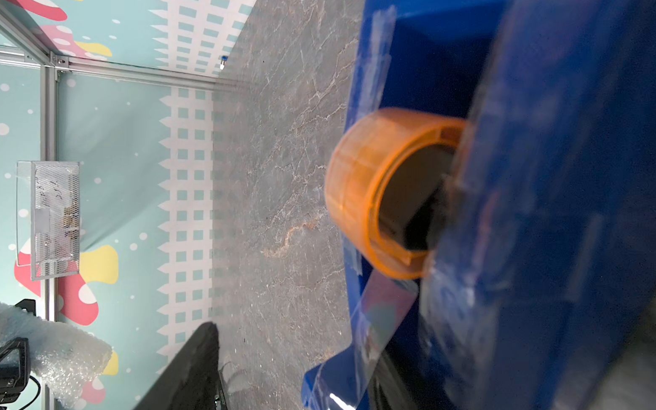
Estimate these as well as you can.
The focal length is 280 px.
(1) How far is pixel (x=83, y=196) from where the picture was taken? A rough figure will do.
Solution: 70 centimeters.
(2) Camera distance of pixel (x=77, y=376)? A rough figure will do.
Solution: 41 centimeters.
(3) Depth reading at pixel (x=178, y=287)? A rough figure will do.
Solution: 85 centimeters.
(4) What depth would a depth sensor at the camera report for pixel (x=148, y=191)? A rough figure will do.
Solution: 78 centimeters.
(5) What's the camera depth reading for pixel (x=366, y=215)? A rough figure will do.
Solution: 7 centimeters.
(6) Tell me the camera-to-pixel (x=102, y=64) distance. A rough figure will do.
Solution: 68 centimeters.
